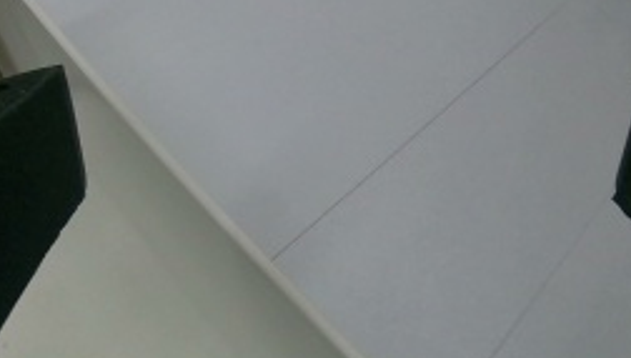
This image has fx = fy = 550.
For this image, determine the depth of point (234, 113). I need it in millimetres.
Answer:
About 279 millimetres
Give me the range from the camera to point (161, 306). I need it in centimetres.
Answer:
About 22.0 centimetres
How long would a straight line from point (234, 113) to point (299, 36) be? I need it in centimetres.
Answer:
About 6.9 centimetres
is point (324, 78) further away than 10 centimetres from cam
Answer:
Yep
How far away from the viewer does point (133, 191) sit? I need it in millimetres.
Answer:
About 199 millimetres
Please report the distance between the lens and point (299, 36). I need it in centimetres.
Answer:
About 31.4 centimetres
